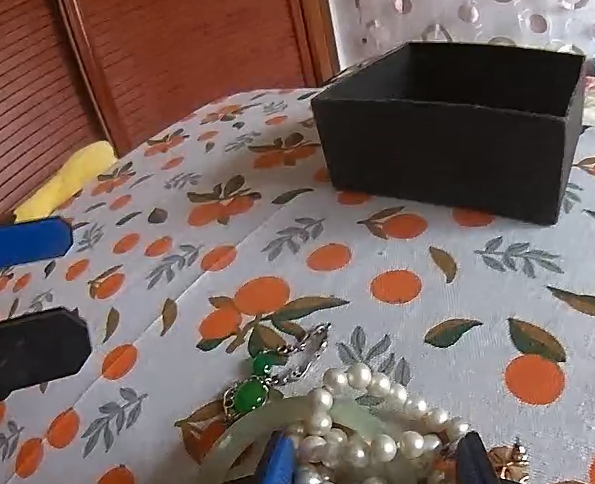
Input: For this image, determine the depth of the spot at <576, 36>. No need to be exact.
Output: 1545 mm
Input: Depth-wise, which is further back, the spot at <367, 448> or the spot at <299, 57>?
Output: the spot at <299, 57>
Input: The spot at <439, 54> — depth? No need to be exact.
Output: 288 mm
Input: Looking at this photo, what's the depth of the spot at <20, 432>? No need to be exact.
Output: 178 mm
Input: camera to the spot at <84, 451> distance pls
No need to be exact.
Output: 158 mm
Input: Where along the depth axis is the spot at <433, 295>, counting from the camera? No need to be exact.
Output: 173 mm
